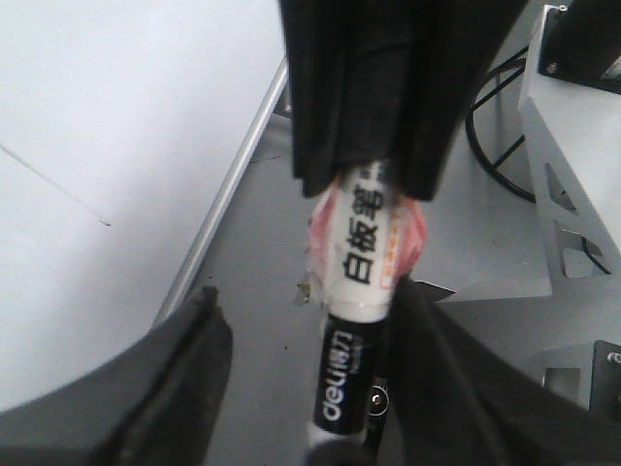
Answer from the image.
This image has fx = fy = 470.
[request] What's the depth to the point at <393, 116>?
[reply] Depth: 90mm.
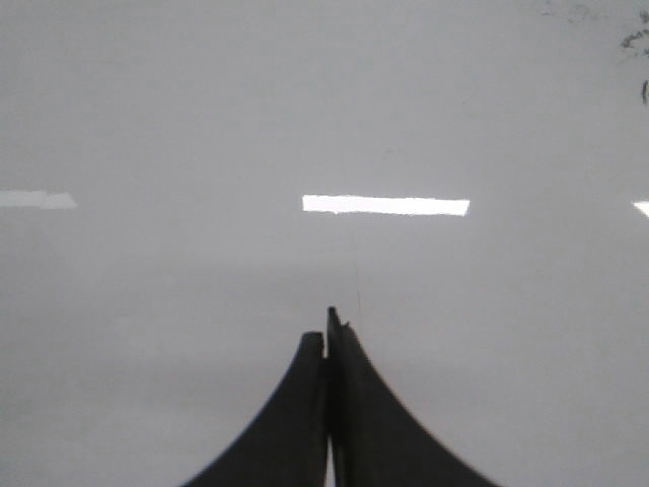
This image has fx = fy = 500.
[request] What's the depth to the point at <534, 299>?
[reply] Depth: 312mm.
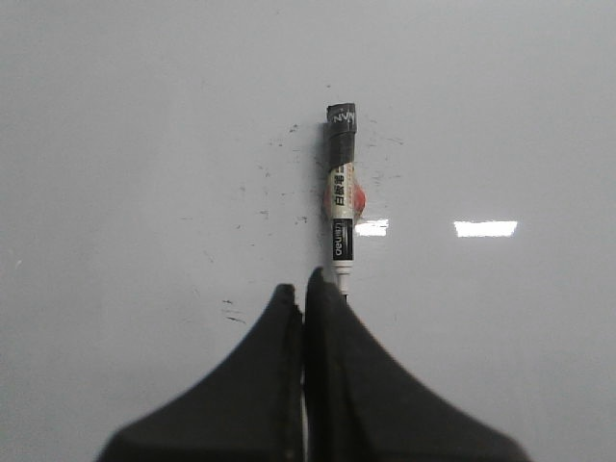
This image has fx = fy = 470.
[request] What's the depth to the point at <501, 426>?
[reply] Depth: 327mm.
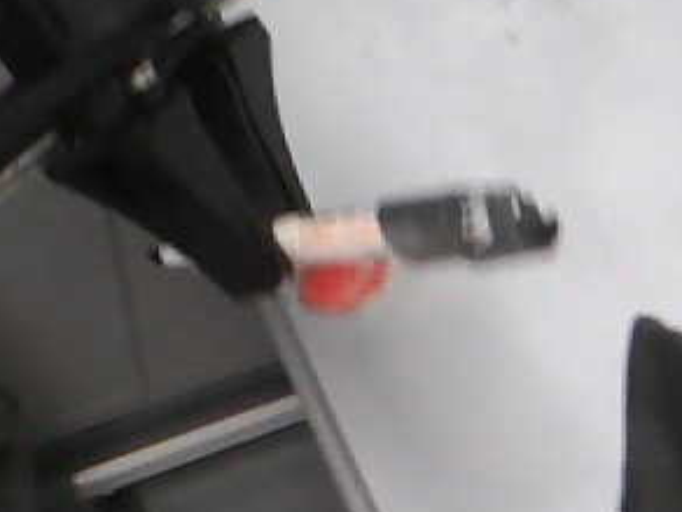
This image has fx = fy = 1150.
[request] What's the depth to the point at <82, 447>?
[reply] Depth: 1346mm.
